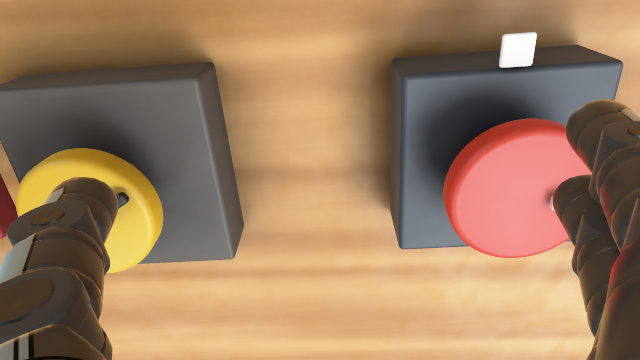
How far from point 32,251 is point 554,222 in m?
0.215

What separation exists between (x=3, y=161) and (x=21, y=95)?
91 millimetres

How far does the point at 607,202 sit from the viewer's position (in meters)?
0.086

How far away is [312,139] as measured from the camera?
11.06 inches

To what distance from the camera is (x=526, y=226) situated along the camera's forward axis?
0.214 metres

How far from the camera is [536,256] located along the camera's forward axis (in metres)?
0.323

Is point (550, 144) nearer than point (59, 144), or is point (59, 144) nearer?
point (550, 144)

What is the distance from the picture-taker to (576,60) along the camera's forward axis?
21.7 centimetres

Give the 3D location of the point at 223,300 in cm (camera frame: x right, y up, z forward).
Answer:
(-7.8, -9.8, 34.8)

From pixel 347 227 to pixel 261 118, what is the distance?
0.101 meters

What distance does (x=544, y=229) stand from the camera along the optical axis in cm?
21.5

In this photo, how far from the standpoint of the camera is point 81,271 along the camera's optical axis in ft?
0.303

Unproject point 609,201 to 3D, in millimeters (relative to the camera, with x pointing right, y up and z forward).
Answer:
(57, -4, 85)

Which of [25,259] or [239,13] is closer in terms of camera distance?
[25,259]

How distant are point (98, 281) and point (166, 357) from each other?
326 mm

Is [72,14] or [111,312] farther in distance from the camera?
[111,312]

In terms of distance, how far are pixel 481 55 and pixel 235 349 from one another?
304mm

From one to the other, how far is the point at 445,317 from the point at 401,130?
19.5 centimetres

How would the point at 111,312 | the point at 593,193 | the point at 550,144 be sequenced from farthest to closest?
the point at 111,312, the point at 550,144, the point at 593,193

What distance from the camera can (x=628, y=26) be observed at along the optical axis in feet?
0.806

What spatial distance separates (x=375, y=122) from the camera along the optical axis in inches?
10.82

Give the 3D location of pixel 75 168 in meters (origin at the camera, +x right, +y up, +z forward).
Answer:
(-0.116, 0.005, 0.203)

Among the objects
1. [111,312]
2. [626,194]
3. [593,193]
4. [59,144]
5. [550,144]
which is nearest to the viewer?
[626,194]
